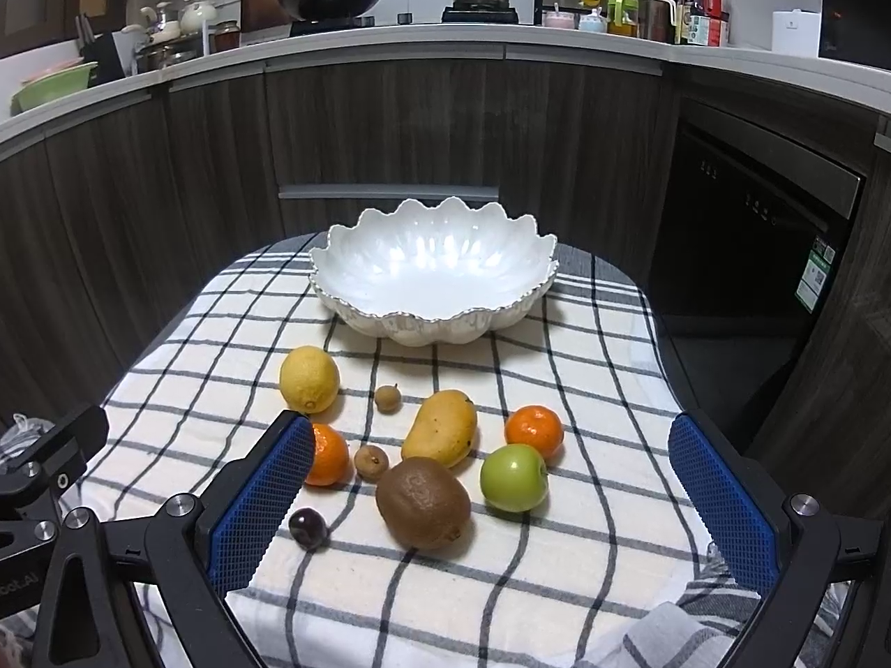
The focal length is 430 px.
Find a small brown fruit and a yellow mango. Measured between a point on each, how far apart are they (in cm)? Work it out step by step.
Small brown fruit: at (372, 461), depth ~ 28.7 cm
Yellow mango: at (444, 428), depth ~ 30.5 cm
Difference in the image plane ~ 5.6 cm
Depth difference = 30.5 - 28.7 = 1.8 cm
Distance = sqrt(difference in the image plane**2 + depth difference**2) = sqrt(5.6**2 + 1.8**2) = 5.9 cm
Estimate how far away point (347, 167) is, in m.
1.00
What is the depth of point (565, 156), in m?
0.96
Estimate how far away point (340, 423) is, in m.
0.34
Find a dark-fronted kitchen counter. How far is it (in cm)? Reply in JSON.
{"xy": [416, 52], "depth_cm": 84.6}
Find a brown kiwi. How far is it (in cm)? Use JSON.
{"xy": [423, 502], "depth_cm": 23.5}
